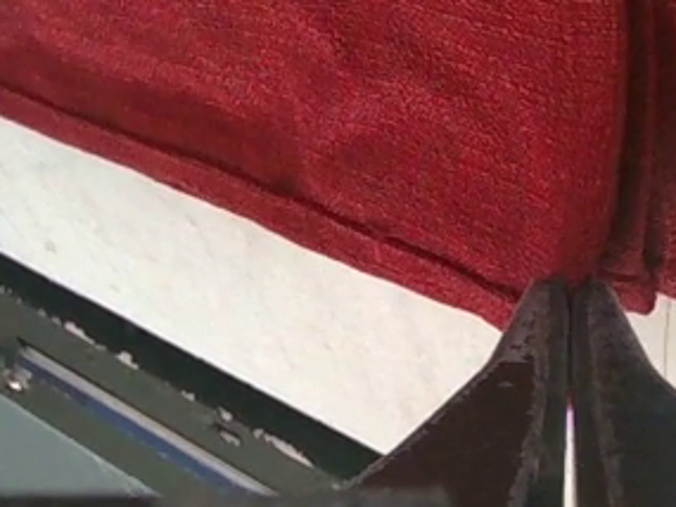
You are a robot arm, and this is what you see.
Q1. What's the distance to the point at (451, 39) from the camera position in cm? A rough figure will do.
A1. 15 centimetres

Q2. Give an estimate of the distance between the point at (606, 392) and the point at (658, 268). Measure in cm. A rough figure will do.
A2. 6 centimetres

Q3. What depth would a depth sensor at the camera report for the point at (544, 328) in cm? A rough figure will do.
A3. 12 centimetres

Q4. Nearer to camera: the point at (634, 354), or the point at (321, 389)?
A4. the point at (634, 354)

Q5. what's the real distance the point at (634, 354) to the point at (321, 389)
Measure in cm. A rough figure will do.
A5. 19 centimetres

